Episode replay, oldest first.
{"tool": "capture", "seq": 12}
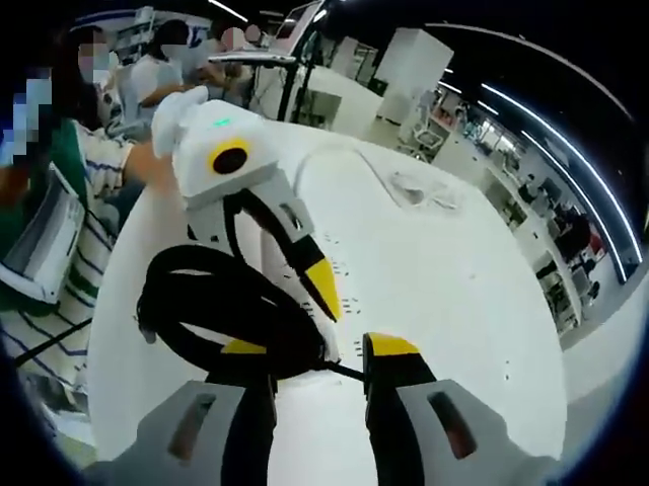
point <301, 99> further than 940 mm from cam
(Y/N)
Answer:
Y
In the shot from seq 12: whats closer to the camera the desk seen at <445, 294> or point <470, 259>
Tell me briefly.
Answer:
The desk seen at <445, 294> is the nearer one.
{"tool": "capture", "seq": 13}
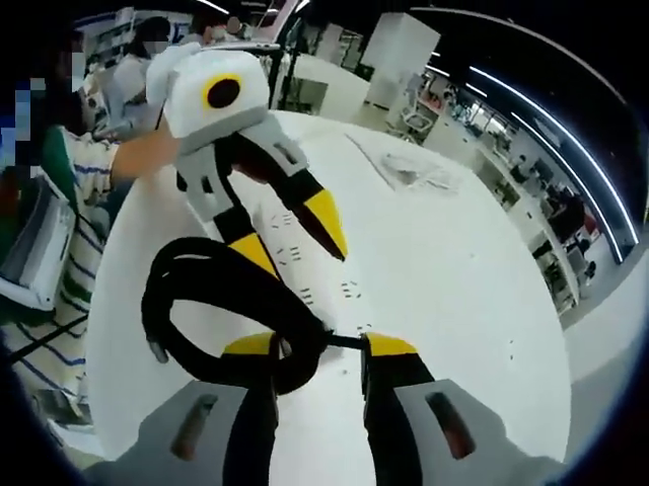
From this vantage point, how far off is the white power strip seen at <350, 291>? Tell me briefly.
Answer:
240 mm, roughly.
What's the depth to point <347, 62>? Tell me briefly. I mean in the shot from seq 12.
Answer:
Roughly 3621 mm.
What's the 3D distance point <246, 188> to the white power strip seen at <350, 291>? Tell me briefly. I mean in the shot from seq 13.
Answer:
200 mm or so.
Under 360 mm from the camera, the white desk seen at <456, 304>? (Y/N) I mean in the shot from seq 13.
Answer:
Y
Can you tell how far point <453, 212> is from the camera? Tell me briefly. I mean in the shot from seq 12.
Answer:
It's 510 mm away.
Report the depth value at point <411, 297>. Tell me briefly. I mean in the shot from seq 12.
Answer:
278 mm, roughly.
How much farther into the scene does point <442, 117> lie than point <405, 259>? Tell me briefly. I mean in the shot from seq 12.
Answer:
The gap is 2752 mm.
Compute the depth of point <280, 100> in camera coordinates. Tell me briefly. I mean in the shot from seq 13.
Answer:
Estimated at 1484 mm.
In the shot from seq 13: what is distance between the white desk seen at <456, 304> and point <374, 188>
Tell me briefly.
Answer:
About 252 mm apart.
